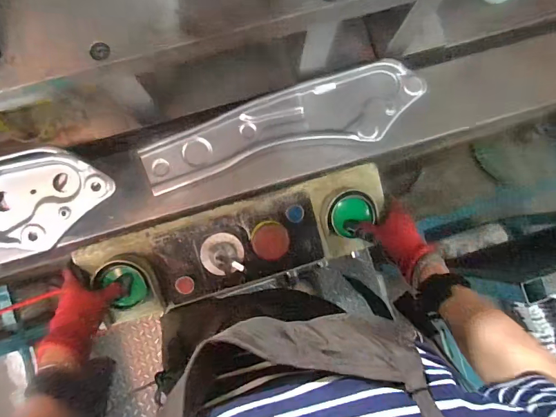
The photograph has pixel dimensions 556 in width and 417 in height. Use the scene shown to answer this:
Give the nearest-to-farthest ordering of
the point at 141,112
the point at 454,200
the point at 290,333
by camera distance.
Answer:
the point at 290,333, the point at 141,112, the point at 454,200

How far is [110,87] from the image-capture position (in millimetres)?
562

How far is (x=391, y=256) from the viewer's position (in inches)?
23.06

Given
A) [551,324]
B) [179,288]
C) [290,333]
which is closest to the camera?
[290,333]

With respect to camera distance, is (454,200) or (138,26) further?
(454,200)

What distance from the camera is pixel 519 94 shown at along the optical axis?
0.828m

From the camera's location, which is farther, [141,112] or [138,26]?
[141,112]

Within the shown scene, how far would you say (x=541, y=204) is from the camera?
165.0 cm

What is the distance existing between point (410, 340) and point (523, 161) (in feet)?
5.618

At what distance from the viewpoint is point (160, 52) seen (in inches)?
16.51

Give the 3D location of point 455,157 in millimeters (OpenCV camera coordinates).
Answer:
(770, -223, 1734)

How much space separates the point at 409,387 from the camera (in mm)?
259

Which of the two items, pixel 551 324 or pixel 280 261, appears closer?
pixel 280 261

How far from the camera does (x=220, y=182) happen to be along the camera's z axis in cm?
62.2

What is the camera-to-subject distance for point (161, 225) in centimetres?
62.9

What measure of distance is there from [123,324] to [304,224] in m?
0.448

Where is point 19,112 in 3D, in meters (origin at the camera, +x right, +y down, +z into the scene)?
(-0.373, -0.139, 0.578)

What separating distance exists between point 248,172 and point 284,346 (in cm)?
34.8

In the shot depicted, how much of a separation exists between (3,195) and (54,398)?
26.1cm

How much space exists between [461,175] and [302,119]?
134.8 cm

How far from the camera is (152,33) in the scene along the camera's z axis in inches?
16.49

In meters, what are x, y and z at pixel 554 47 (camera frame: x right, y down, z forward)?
(0.517, -0.301, 0.747)

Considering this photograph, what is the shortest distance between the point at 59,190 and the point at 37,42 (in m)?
0.188
